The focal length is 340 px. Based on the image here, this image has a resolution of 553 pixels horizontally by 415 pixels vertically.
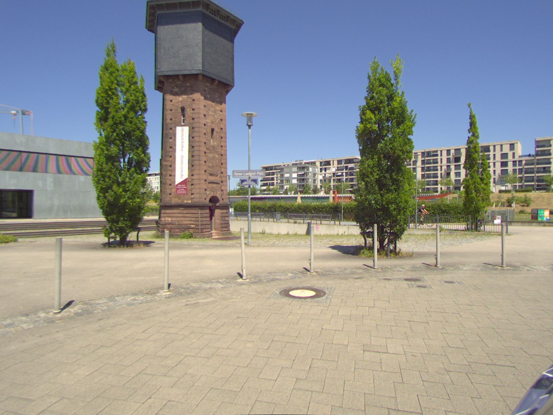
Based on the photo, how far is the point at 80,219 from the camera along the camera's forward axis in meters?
33.9

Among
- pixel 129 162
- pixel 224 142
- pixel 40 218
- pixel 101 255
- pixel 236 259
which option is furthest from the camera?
pixel 40 218

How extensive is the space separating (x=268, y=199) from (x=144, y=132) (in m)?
46.5

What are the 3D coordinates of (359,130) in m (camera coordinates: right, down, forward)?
(2.42, -2.17, 9.99)

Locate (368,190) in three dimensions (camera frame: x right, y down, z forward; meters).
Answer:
(2.51, -0.44, 9.32)

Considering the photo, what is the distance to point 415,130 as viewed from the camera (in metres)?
9.38

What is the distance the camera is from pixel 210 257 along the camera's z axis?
9.17m

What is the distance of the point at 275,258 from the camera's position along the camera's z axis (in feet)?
29.1

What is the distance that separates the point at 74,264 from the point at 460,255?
32.6 ft

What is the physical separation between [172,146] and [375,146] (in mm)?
20264

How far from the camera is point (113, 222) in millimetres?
11552

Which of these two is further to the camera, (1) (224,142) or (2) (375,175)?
(1) (224,142)

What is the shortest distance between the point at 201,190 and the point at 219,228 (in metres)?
3.42

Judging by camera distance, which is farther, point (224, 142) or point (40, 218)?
point (40, 218)

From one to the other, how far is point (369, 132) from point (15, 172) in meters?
37.7

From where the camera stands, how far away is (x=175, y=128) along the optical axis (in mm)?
26669

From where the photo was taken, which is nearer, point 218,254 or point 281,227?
point 218,254

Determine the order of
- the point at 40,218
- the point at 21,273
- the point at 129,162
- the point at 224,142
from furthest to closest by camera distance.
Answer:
the point at 40,218 → the point at 224,142 → the point at 129,162 → the point at 21,273

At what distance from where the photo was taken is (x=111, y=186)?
11.2 metres

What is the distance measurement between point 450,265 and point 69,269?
27.8ft

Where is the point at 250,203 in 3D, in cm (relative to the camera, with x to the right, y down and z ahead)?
(-403, -66, 5343)

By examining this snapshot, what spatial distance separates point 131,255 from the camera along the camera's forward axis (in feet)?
32.0

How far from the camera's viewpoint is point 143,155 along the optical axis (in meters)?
12.0
